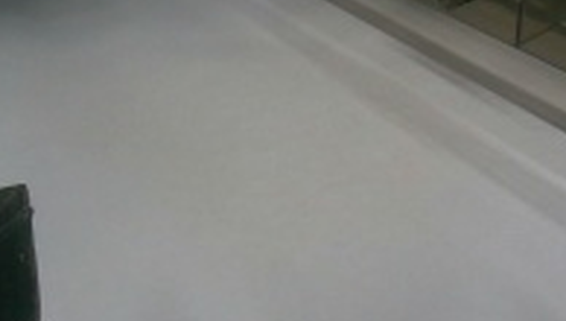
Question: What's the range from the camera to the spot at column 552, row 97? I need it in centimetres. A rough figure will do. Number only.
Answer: 25

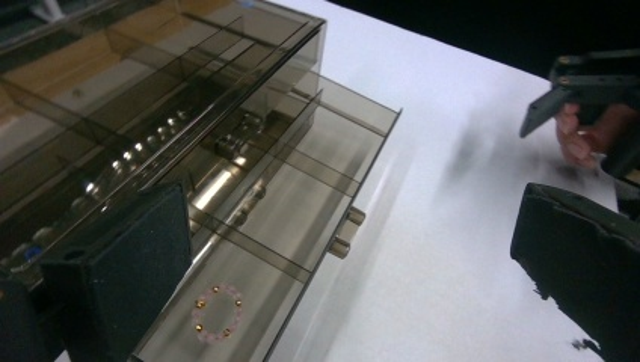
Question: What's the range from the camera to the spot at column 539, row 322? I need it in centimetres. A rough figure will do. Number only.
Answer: 23

